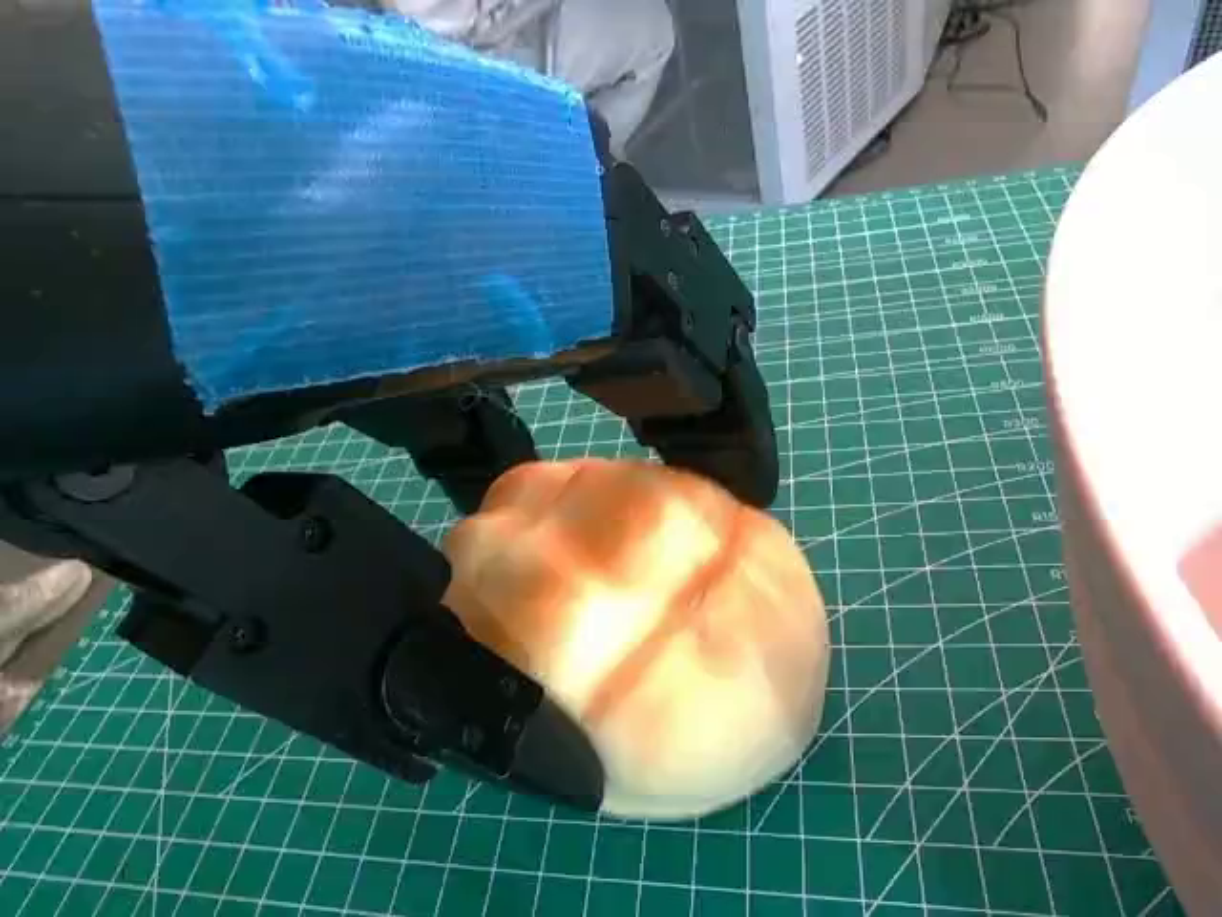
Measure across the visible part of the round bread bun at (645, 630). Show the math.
True span ≈ 6.6 cm
Opposite edges: (576, 459), (718, 809)
Apparent span = √((718 − 576)² + (809 − 459)²) = 378 px
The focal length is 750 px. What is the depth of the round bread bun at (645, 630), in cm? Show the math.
Distance from the camera = focal length × true span / apparent span = 750 × 6.6 / 378 = 13.1 cm
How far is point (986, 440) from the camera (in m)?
0.184
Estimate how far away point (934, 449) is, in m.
0.186
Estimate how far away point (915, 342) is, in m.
0.216
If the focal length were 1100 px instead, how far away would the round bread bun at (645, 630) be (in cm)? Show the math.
Distance from the camera = focal length × true span / apparent span = 1100 × 6.6 / 378 = 19.2 cm
